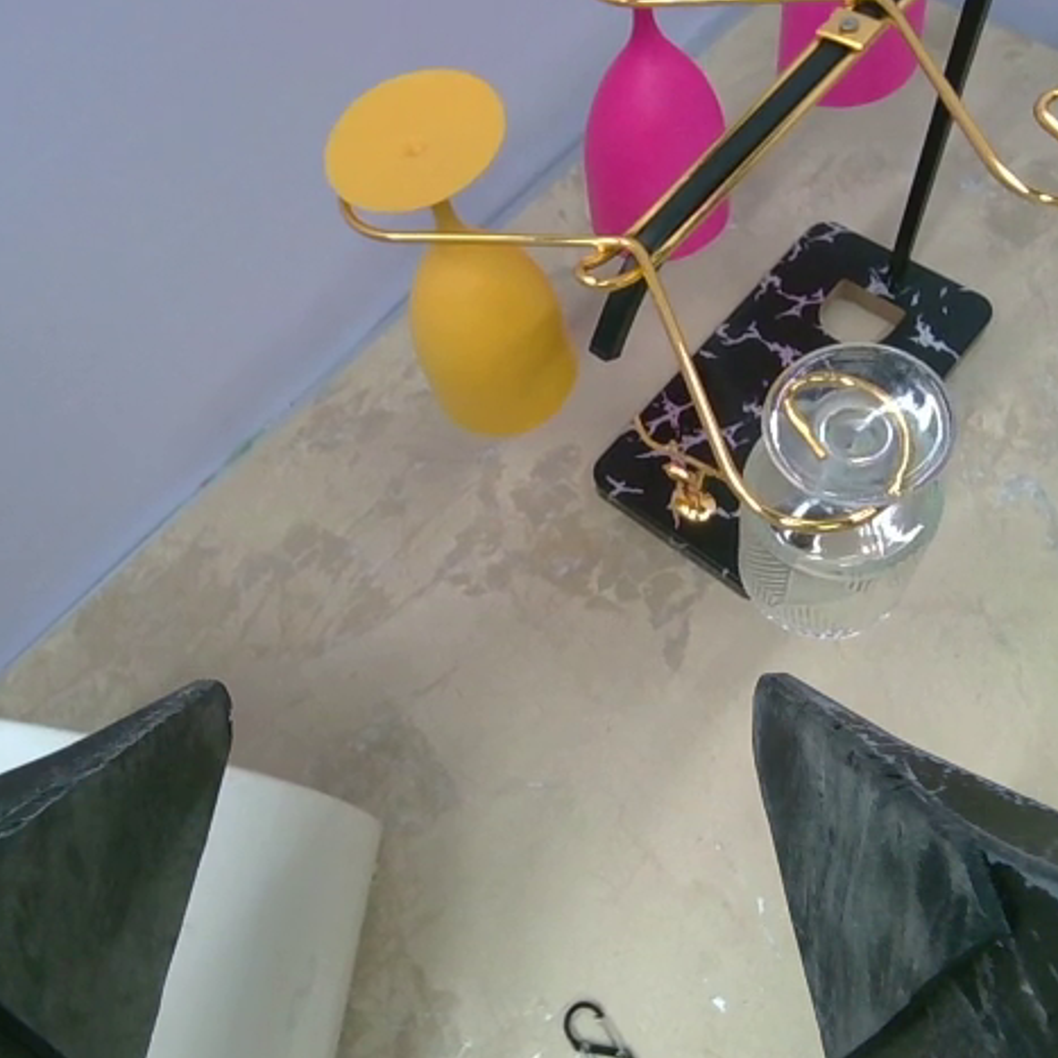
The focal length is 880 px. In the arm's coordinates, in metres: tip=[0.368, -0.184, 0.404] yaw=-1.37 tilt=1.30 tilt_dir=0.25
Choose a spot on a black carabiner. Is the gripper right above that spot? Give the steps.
Black carabiner: at (587, 1050)
Spot straight below the gripper: (642, 902)
Error right in the picture ≈ -0.033 m
Error up in the picture ≈ -0.072 m
Picture right, in the arm's axes = (cos(yaw), sin(yaw)) = (cos(-1.37), sin(-1.37)) = (0.199, -0.980)
Picture up, in the arm's axes = (-sin(yaw), cos(yaw)) = (0.980, 0.199)
Move = error right × picture right + error up × picture up = -0.033 × (0.199, -0.980) + (-0.072) × (0.980, 0.199) = (-0.077, 0.018) m
Goal = tip + move = (0.368, -0.184) + (-0.077, 0.018) = (0.291, -0.166) m
Distance to move = √((-0.077)² + 0.018²) = 0.079 m
Lined up (within 0.02 m)? 0.079 ≥ 0.02, so no
